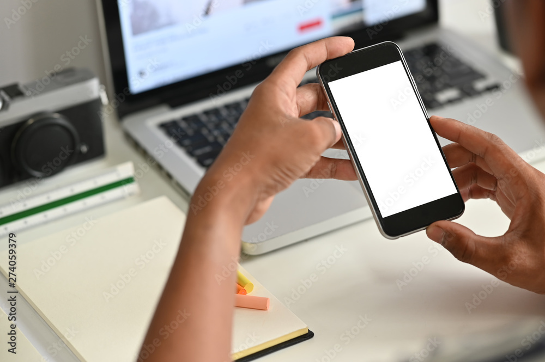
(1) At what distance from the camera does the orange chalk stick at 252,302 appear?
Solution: About 611 millimeters.
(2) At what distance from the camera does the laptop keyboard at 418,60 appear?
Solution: About 848 millimeters.
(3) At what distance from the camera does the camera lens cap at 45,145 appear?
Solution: About 722 millimeters.
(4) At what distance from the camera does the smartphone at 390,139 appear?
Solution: About 628 millimeters.
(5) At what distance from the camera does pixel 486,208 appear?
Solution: About 701 millimeters.
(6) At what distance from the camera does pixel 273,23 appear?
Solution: About 821 millimeters.
